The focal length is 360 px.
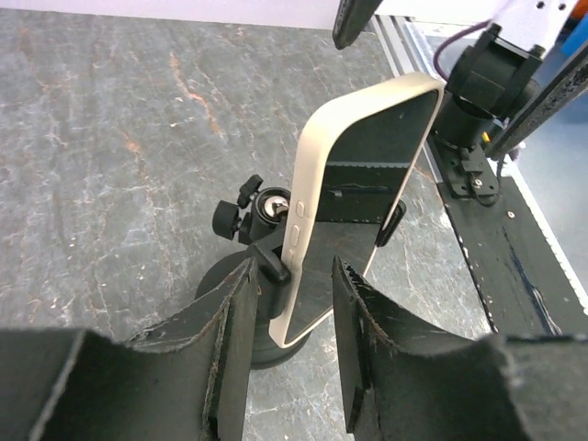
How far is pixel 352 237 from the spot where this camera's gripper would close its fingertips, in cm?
3.8

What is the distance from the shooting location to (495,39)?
36.5cm

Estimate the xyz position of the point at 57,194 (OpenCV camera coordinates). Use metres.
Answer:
(-0.252, -0.029, 0.372)

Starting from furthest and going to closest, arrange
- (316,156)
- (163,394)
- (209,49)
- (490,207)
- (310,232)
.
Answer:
(209,49) → (490,207) → (310,232) → (316,156) → (163,394)

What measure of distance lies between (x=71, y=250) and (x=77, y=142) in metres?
0.14

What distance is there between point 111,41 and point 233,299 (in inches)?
21.94

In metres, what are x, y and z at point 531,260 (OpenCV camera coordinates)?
(0.267, 0.045, 0.410)

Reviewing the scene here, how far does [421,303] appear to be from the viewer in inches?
14.44

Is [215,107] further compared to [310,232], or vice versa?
[215,107]

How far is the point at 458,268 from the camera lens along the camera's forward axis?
0.40 meters

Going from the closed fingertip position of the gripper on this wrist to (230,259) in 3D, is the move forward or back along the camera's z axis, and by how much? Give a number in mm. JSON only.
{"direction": "forward", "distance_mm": 200}

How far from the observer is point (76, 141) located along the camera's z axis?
1.346 ft

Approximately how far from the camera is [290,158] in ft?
1.46

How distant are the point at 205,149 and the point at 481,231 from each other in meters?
0.34

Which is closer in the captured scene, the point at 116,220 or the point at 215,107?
the point at 116,220

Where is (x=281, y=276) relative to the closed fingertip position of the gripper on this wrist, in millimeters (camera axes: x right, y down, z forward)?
(-6, 4, 2)

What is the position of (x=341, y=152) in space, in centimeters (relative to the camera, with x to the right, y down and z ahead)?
(1.4, -2.3, 12.2)

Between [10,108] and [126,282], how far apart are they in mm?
276

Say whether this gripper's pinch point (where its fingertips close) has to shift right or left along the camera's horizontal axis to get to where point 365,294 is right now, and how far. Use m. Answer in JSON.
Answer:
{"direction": "right", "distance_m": 0.020}

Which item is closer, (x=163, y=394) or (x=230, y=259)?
(x=163, y=394)

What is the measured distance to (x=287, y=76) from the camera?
52.4 cm

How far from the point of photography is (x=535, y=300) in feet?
1.26

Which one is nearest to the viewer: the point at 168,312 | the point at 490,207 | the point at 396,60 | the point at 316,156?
the point at 316,156

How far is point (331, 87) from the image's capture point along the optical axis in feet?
1.73

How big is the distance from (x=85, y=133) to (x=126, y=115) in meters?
0.05

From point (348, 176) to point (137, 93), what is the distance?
0.43 m

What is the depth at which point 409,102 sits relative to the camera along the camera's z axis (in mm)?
127
